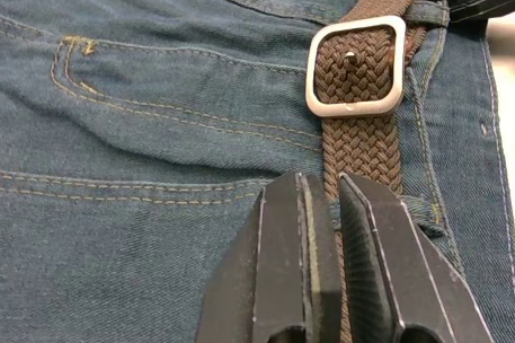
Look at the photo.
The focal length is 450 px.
Which way should the buckle slide to reach the farther side edge of the photo, right or left?
1) left
2) right
1
Does dragging the buckle rightward take it away from the middle of the image?
1) yes
2) no
1
